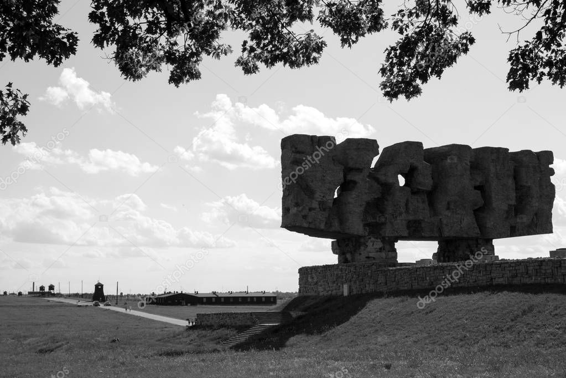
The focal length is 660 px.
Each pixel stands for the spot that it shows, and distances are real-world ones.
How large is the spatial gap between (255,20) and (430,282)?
1904 centimetres

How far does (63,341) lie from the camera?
1534 inches

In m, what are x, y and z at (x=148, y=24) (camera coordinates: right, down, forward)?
(-3.05, -3.72, 14.87)

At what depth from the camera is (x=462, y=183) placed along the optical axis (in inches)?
1555

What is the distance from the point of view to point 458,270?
29.8m

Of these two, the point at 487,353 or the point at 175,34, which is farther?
the point at 487,353

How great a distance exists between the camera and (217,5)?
53.0 feet

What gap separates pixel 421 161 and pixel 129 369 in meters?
21.5

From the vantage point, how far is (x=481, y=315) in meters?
24.7

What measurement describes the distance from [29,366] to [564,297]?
73.9 ft

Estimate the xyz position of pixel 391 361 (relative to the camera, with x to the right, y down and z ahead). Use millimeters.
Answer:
(3570, 5645, 21469)

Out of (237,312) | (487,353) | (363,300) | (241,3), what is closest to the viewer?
(241,3)

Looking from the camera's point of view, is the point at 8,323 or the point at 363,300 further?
the point at 8,323

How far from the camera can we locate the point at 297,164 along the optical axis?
34719 millimetres

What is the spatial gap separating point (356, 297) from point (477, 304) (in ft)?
30.2

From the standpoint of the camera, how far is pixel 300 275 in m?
41.9

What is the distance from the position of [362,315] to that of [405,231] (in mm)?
9087

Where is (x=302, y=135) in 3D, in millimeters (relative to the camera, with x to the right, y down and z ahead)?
(1065, -2856, 35062)

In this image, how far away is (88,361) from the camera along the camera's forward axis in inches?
1173

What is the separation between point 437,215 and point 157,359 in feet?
62.1

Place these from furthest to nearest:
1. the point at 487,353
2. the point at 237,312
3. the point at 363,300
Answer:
the point at 237,312 → the point at 363,300 → the point at 487,353

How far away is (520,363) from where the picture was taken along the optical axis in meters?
19.2

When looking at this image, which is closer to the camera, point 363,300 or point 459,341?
point 459,341
